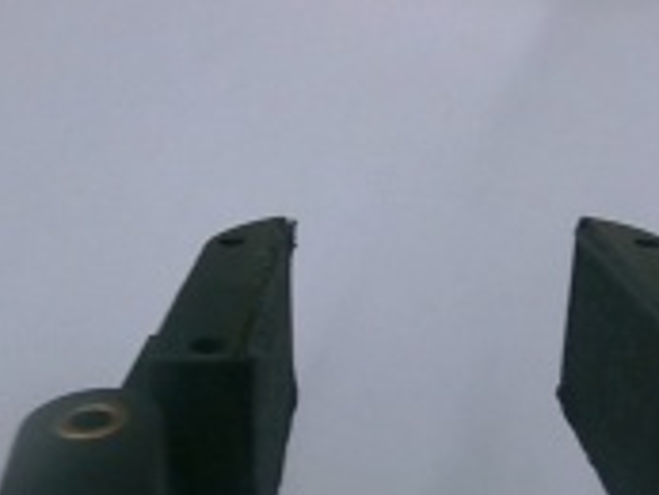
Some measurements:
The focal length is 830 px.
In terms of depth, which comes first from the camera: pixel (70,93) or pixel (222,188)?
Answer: Pixel (222,188)
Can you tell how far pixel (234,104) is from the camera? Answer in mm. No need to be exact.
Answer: 264 mm
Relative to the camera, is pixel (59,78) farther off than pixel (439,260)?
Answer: Yes
